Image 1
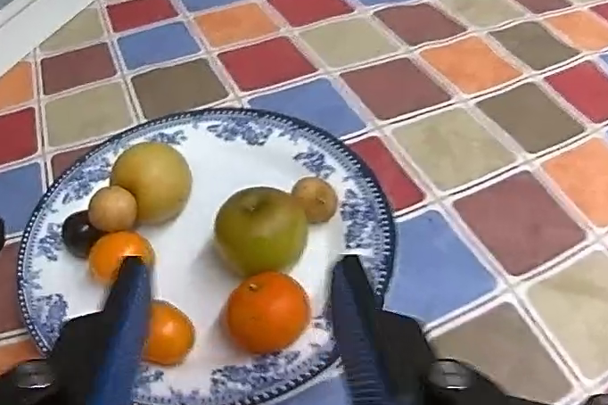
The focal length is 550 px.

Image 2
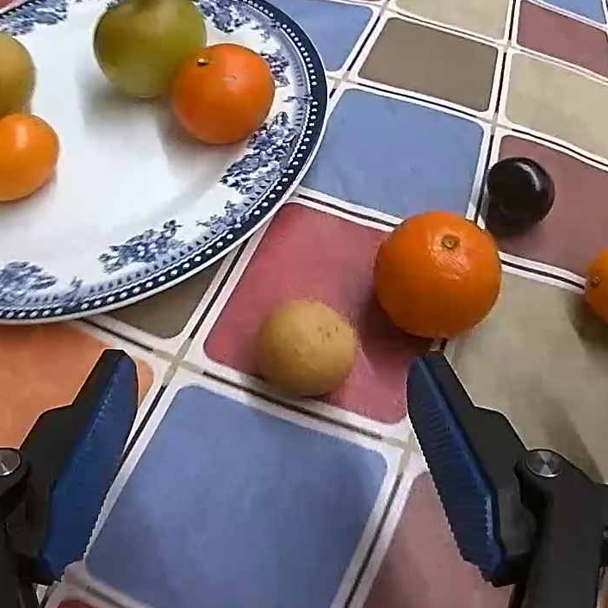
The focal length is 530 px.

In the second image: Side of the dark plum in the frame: right.
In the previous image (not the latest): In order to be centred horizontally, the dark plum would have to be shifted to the right.
